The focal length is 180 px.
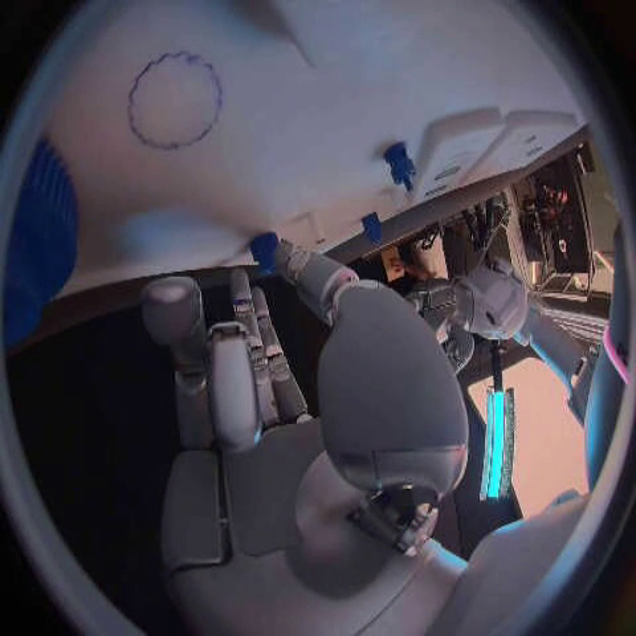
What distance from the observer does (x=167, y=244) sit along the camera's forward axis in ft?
0.235

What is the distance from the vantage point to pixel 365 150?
7.6 cm

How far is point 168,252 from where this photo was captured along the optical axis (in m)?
0.078

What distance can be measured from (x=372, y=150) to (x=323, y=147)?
0.032 meters

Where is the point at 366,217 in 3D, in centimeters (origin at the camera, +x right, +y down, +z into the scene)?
(6.0, -8.9, 18.4)

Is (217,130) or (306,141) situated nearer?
(217,130)

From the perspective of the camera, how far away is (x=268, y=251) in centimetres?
12.3

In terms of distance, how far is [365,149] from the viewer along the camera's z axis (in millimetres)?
74

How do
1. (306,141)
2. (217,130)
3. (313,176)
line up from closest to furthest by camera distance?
1. (217,130)
2. (306,141)
3. (313,176)

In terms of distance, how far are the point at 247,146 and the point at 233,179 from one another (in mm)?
15

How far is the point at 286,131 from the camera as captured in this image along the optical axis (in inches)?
1.98

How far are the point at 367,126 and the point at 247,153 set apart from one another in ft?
0.170

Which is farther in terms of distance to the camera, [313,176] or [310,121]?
[313,176]

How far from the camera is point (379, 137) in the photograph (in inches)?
2.65

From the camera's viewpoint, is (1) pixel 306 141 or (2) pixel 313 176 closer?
(1) pixel 306 141

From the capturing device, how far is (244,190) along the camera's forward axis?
7.1 centimetres

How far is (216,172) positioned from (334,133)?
49 mm

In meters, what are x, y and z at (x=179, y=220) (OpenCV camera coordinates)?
(-0.060, -0.035, 0.063)

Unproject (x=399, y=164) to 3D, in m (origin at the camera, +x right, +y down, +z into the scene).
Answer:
(0.049, -0.069, 0.081)

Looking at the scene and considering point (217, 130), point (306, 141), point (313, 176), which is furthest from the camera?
point (313, 176)

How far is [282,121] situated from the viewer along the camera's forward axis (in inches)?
1.79
